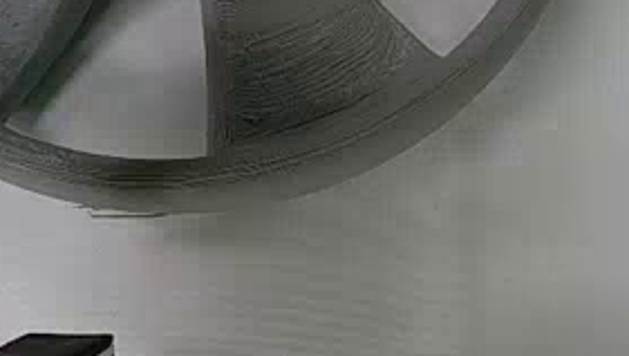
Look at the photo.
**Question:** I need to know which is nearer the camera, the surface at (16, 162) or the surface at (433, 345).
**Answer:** surface at (16, 162)

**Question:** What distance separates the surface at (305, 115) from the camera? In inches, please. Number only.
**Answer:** 7.4

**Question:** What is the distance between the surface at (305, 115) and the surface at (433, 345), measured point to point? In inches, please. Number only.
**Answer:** 4.0

